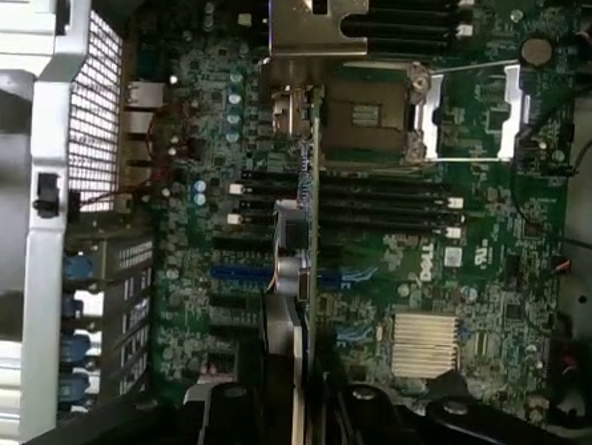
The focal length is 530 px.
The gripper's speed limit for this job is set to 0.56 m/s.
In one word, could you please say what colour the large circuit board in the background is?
Green

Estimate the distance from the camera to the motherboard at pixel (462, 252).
about 37.6 centimeters

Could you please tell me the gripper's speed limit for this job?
0.56 m/s

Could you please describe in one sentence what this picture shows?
The picture shows the inside of an open computer case, with a Dell motherboard and another board seen edge-on in front of it, above dark gripper parts at the bottom edge.

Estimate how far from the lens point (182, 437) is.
about 9.9 centimeters

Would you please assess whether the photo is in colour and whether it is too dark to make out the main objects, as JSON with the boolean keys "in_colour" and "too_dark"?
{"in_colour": true, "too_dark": false}

